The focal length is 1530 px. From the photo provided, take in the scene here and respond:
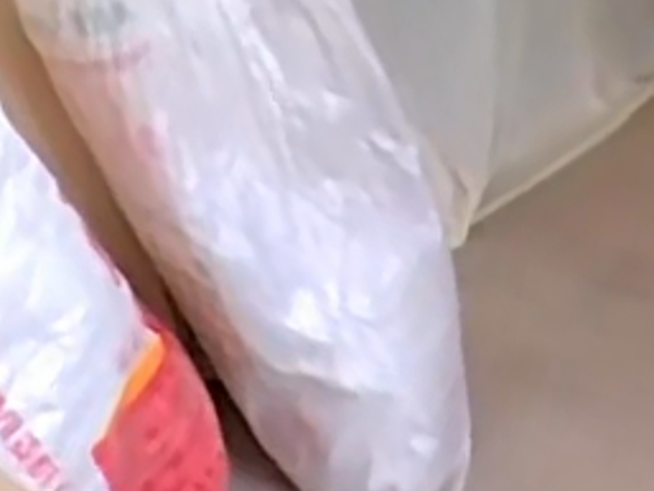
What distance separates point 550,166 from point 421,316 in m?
0.62

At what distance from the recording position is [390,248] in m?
1.37

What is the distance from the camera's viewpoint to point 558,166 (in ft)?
6.45

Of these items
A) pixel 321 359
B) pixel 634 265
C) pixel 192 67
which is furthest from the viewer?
pixel 634 265

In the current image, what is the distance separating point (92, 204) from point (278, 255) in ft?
0.82

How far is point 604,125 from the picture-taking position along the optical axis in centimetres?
200.7

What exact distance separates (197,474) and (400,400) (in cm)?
19.6

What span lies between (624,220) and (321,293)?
599 millimetres

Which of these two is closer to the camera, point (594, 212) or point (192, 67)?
point (192, 67)

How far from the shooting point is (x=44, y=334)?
3.809ft

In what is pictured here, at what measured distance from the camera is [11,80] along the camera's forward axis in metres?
1.43

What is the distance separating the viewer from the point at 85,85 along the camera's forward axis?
1.25m

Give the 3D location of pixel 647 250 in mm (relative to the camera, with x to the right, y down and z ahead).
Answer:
(377, 6, 1793)

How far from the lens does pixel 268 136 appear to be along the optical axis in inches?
50.89

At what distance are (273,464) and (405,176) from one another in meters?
0.31

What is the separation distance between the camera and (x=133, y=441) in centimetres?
126.5

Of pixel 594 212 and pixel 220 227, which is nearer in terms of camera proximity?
pixel 220 227

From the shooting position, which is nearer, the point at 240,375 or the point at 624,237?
the point at 240,375

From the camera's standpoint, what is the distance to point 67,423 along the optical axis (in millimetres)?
1188

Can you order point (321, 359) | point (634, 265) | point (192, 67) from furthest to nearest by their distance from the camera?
point (634, 265) → point (321, 359) → point (192, 67)

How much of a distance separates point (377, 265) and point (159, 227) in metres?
0.20

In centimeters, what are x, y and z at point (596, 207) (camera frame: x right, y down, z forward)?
(32.8, -4.6, 185.0)

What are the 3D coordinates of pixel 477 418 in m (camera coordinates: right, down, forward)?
(0.143, 0.164, 1.459)
